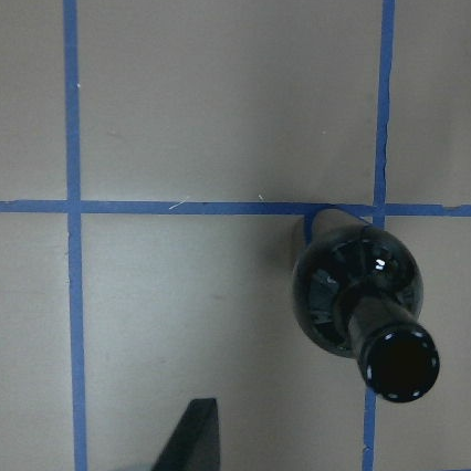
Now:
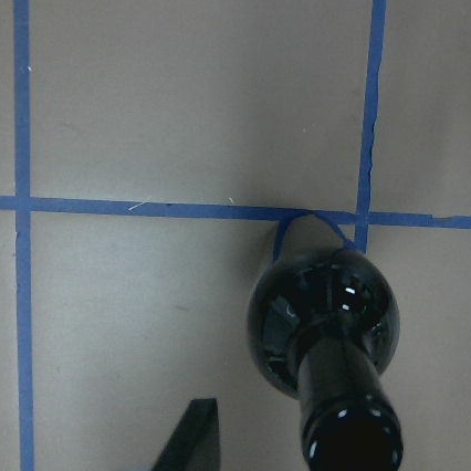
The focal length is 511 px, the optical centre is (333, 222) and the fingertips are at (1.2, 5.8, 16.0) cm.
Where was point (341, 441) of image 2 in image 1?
[389, 361]
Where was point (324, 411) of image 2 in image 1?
[374, 338]
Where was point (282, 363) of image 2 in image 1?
[328, 323]
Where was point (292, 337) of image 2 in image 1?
[335, 300]
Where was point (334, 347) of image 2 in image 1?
[373, 299]
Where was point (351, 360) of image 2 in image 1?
[389, 307]
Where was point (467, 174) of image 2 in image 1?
out of view
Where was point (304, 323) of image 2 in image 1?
[343, 287]
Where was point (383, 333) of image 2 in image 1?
[409, 300]
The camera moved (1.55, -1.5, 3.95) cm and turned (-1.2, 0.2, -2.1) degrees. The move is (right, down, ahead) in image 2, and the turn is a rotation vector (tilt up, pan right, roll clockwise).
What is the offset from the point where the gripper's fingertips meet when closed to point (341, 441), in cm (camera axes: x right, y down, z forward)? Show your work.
Match in image 1: (389, 361)
Lens distortion: small
Without the rotation = (389, 361) rotated by (1.2, -0.2, 2.1) degrees = (382, 351)
Parallax in y = 351 - 441 = -90 px
Pixels from centre = 351 - 222 = 129 px
Depth = (focal length * move down - pixels from centre * move ahead) / parallax = (511 * (-1.5) - 129 * 3.95) / (-90) = (-766.5 - 509.55) / (-90) = -1276.05 / (-90) = 14.2 cm
Right of the camera = (x - centre x) * depth / focal length = (341 - 333) * 14.2 / 511 = 0.2 cm
Down from the camera = (y - centre y) * depth / focal length = (441 - 222) * 14.2 / 511 = 6.1 cm
From the fingertips = (right, down, depth) - fingertips = (0.2, 6.1, 14.2) - (1.2, 5.8, 16.0) = (-1.0, 0.3, -1.8) cm
Between the fingers? yes
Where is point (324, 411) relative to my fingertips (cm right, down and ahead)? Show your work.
Match in image 1: (374, 338)
Lens distortion: small
Without the rotation = (374, 338) rotated by (1.2, -0.2, 2.1) degrees = (368, 328)
Parallax in y = 328 - 411 = -83 px
Pixels from centre = 328 - 222 = 106 px
Depth = (focal length * move down - pixels from centre * move ahead) / parallax = (511 * (-1.5) - 106 * 3.95) / (-83) = (-766.5 - 418.7) / (-83) = -1185.2 / (-83) = 14.3 cm
Right of the camera = (x - centre x) * depth / focal length = (324 - 333) * 14.3 / 511 = -0.3 cm
Down from the camera = (y - centre y) * depth / focal length = (411 - 222) * 14.3 / 511 = 5.3 cm
From the fingertips = (right, down, depth) - fingertips = (-0.3, 5.3, 14.3) - (1.2, 5.8, 16.0) = (-1.5, -0.5, -1.7) cm
Between the fingers? yes
